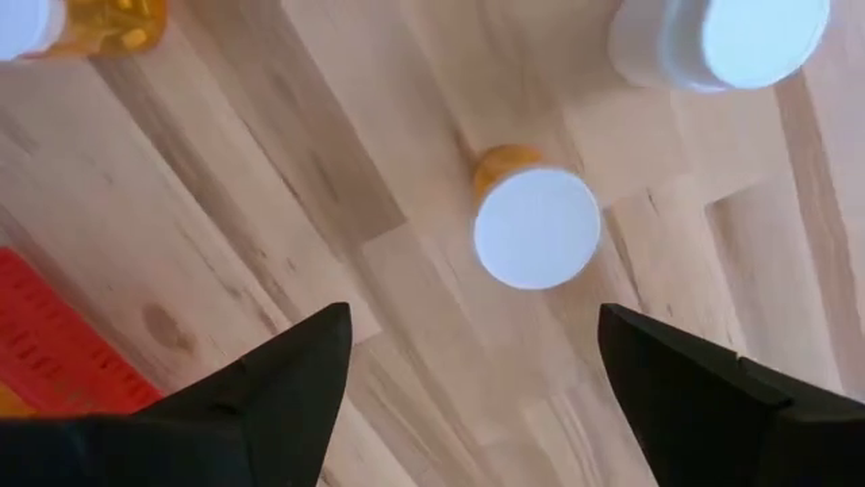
From the camera's spot, on which side of the round white cap located at (761, 33) should I tell someone to look for the orange bottle located at (49, 27), left or right?
A: right
B: left
=> B: left
If someone wants to set a spoon beside the round white cap located at (761, 33) on the side opposite the gripper, which side, left or right, in the camera's view should they use?
A: left
B: right
=> B: right
